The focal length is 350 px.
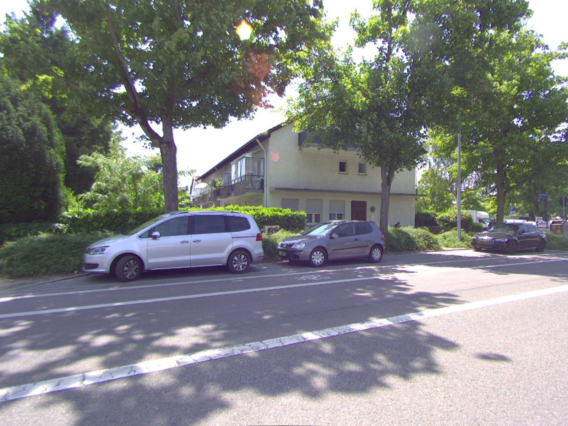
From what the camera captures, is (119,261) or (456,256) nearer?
(119,261)

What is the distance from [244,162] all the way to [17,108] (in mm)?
16362

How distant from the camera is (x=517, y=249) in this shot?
1767cm

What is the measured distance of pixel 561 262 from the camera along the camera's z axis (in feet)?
38.3

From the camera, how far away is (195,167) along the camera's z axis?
1623cm

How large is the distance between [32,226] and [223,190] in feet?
54.7

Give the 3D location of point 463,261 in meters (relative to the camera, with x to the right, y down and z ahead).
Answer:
(6.31, 1.65, 12.29)

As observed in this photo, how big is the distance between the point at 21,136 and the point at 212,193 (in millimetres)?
21259

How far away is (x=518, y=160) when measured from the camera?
77.9 ft

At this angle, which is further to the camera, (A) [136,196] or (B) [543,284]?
(A) [136,196]

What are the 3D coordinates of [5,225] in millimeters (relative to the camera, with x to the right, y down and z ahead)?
(-9876, 446, 12397)

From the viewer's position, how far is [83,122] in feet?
80.8

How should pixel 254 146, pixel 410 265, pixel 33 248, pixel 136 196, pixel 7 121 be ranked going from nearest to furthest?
pixel 33 248, pixel 410 265, pixel 7 121, pixel 136 196, pixel 254 146

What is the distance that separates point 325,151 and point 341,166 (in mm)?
5622

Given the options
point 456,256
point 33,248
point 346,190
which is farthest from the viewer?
point 346,190

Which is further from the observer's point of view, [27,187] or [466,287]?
[27,187]

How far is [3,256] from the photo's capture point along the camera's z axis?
9.10m

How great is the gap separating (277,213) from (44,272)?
35.6 ft

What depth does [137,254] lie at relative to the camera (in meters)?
8.51

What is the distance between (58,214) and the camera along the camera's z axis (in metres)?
13.8

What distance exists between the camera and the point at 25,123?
12510 millimetres

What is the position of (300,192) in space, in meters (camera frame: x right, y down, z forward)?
(1.13, -1.33, 23.68)

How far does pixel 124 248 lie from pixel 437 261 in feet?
33.8
